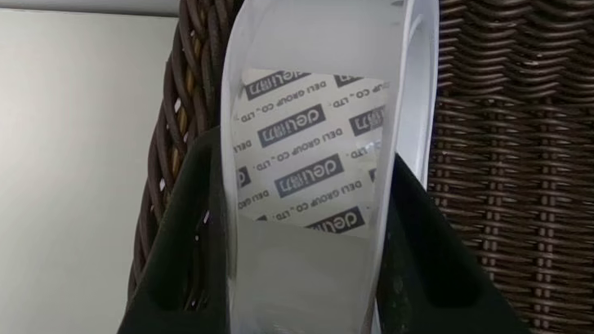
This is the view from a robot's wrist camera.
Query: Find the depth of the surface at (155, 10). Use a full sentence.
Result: The z-distance from the camera to the surface at (155, 10) is 26.6 centimetres.
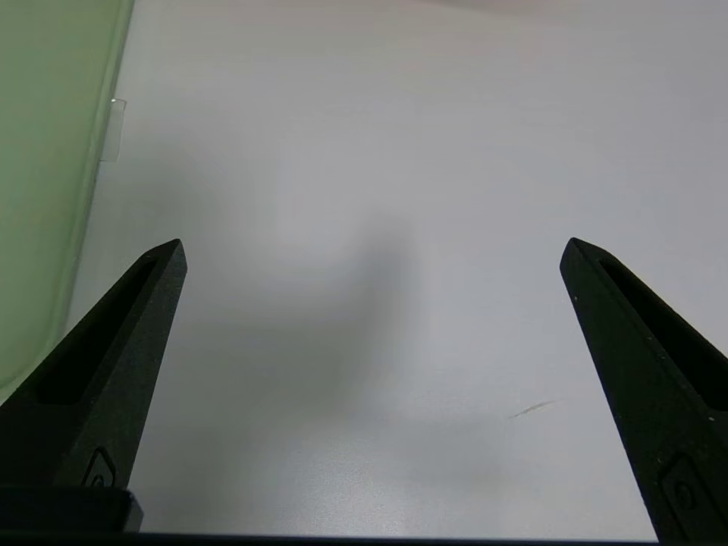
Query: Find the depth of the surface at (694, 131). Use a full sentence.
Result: The z-distance from the camera to the surface at (694, 131) is 27.8 centimetres.
